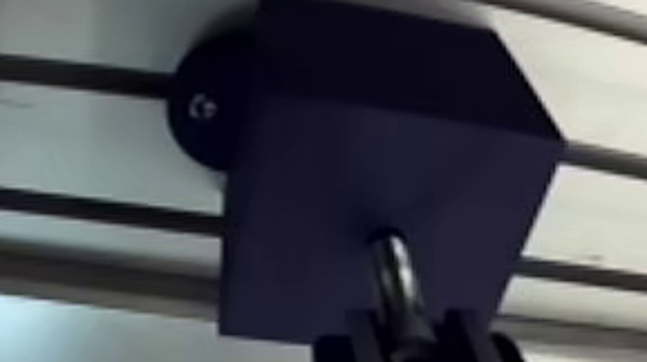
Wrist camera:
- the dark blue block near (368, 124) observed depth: 198 mm
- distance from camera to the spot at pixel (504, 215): 214 mm
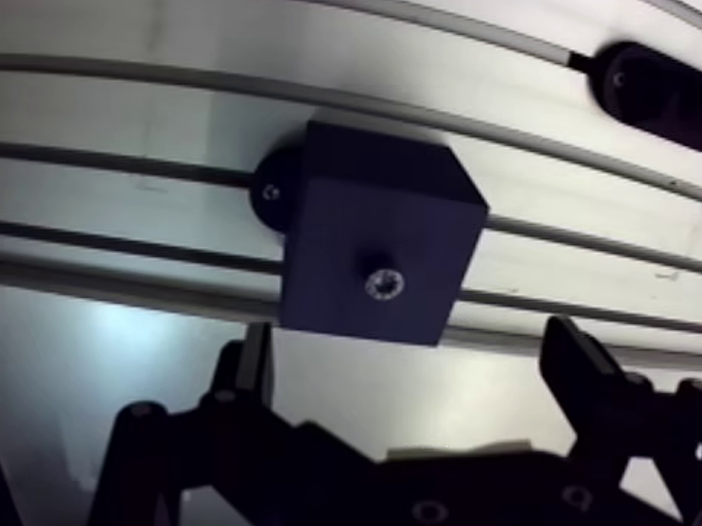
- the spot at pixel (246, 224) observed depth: 295 mm
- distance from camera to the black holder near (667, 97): 236 mm
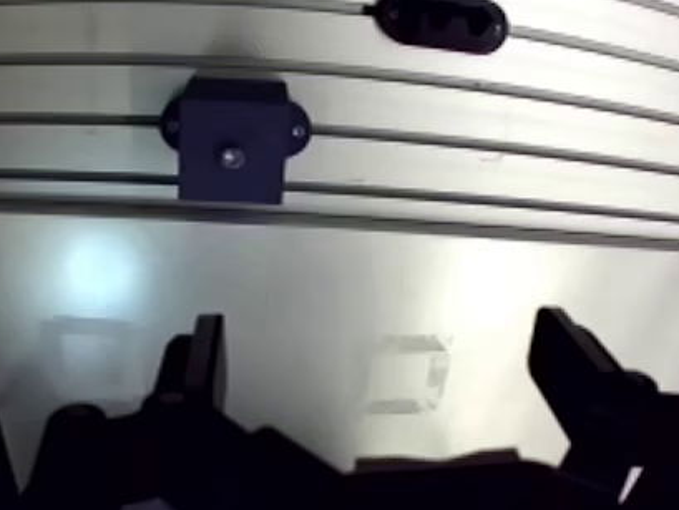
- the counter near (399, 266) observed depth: 562 mm
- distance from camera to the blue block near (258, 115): 421 mm
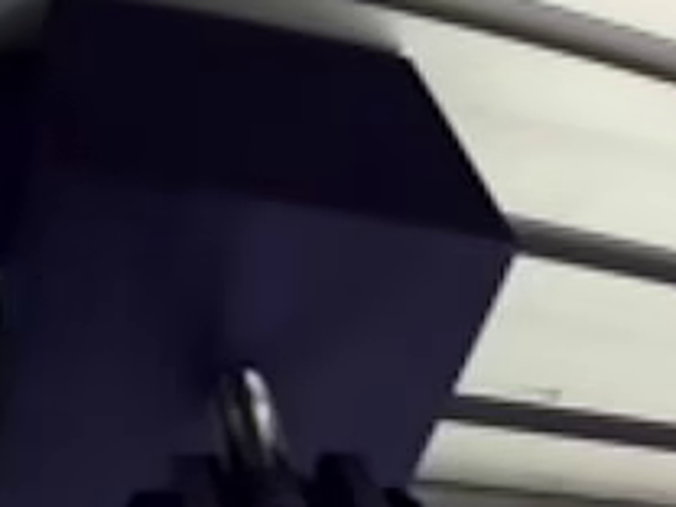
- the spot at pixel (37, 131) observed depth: 185 mm
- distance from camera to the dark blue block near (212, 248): 189 mm
